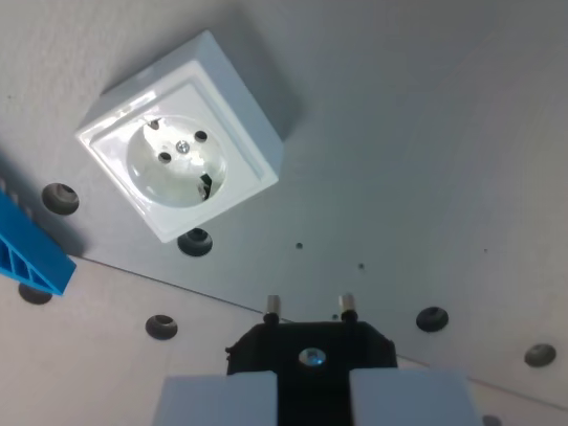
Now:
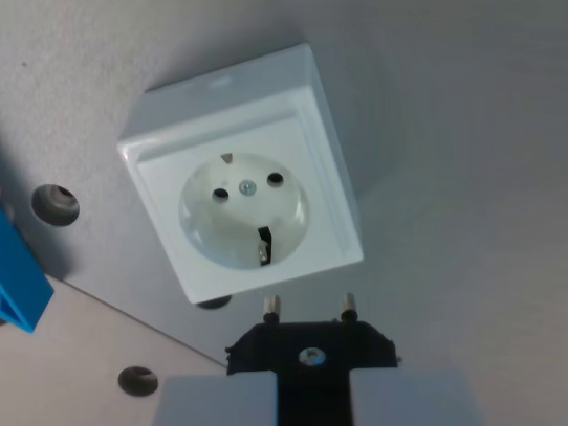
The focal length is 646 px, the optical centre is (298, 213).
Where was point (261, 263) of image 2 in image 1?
[202, 199]
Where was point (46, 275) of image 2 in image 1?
[68, 255]
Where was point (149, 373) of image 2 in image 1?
[169, 321]
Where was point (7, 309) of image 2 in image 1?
[39, 280]
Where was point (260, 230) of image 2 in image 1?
[202, 177]
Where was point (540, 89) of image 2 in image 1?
[395, 20]
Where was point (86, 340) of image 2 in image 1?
[112, 302]
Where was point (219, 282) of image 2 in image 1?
[176, 220]
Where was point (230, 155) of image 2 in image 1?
[155, 123]
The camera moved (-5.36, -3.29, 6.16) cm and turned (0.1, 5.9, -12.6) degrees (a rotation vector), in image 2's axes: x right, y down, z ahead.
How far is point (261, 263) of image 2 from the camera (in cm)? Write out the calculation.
Match in image 1: (202, 199)
Lens distortion: small
Without the rotation = (202, 199) rotated by (-0.1, -5.9, 12.6) degrees = (139, 171)
Parallax in x = 139 - 261 = -122 px
Pixels from centre = 139 - 298 = -159 px
Depth = (focal length * move right - pixels from centre * move ahead) / parallax = (646 * (-5.36) - (-159) * 6.16) / (-122) = (-3462.56 - (-979.44)) / (-122) = -2483.12 / (-122) = 20.4 cm
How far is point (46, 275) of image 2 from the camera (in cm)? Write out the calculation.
Match in image 1: (68, 255)
Lens distortion: small
Without the rotation = (68, 255) rotated by (-0.1, -5.9, 12.6) degrees = (-14, 197)
Parallax in y = 197 - 275 = -78 px
Pixels from centre = 197 - 213 = -16 px
Depth = (focal length * move down - pixels from centre * move ahead) / parallax = (646 * (-3.29) - (-16) * 6.16) / (-78) = (-2125.34 - (-98.56)) / (-78) = -2026.78 / (-78) = 26.0 cm
